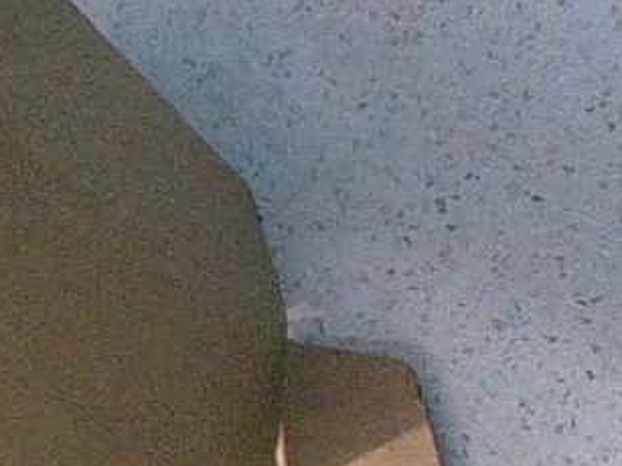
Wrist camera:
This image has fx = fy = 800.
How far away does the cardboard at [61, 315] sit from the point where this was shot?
Around 0.137 meters.
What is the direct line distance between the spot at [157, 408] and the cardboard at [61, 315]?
Around 0.041 meters.
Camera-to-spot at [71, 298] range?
Around 0.140 meters.
